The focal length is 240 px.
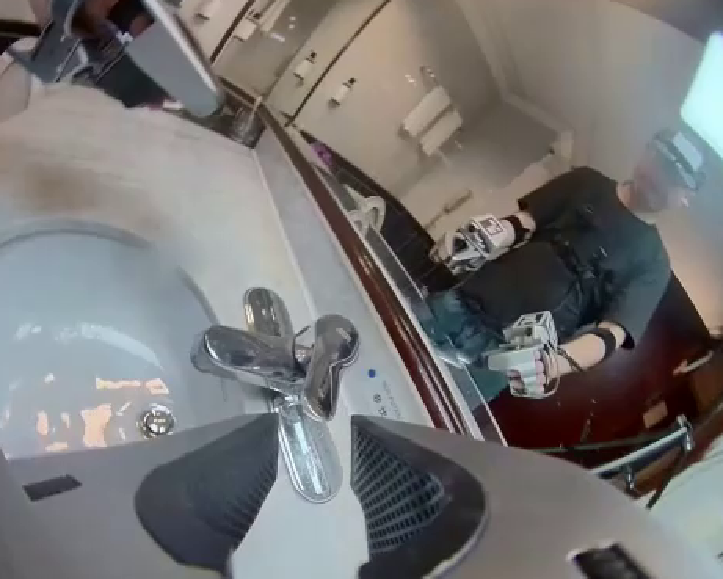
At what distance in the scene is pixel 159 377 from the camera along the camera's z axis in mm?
245

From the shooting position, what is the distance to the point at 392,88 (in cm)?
119.3

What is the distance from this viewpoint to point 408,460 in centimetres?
6.9

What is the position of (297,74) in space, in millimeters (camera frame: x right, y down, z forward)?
(-281, -1135, 963)

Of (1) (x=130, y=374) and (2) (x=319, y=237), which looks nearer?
(1) (x=130, y=374)

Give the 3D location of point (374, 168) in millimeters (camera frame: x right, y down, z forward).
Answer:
(114, -878, 1646)

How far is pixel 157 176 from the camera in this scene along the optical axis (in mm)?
292

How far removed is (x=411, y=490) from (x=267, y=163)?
0.72 meters

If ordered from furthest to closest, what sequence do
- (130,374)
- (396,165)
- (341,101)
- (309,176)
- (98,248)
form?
(396,165), (341,101), (309,176), (130,374), (98,248)

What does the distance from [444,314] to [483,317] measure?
0.13m

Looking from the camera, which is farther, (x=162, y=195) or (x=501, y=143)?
(x=501, y=143)

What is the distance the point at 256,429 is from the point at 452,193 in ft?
6.48

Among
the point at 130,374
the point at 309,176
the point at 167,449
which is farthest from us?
the point at 309,176

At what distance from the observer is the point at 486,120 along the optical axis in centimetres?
156.9

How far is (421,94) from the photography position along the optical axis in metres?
1.27

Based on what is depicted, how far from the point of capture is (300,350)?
0.20m

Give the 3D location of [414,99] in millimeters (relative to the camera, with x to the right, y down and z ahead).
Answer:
(384, -1188, 1291)

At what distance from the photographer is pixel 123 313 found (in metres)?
0.21

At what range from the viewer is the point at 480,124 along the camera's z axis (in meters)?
1.59

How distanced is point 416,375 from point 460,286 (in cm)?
61.5

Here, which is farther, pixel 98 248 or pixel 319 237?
pixel 319 237

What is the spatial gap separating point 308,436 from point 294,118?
4.901 feet

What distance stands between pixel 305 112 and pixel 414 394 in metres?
1.47
